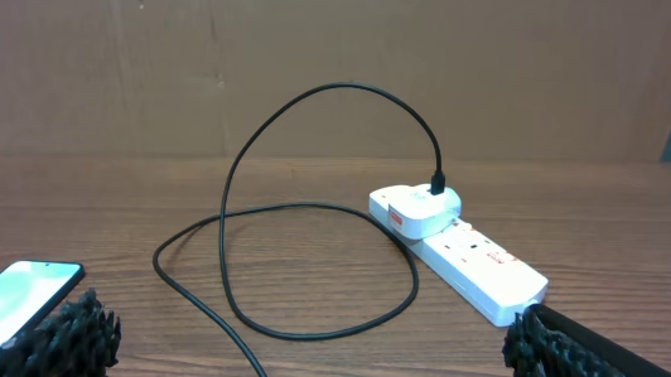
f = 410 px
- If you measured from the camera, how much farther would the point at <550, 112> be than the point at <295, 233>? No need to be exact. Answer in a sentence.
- With the point at <295, 233> set to zero depth, the point at <550, 112> sits at 0.14 m.
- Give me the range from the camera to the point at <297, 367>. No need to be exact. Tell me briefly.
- The point at <297, 367> is at a depth of 0.30 m.
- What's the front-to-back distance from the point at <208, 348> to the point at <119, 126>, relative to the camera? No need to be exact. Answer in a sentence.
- The point at <119, 126> is farther from the camera than the point at <208, 348> by 0.30 m.
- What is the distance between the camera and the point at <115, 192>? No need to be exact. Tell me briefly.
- The camera depth at the point at <115, 192> is 0.53 m.
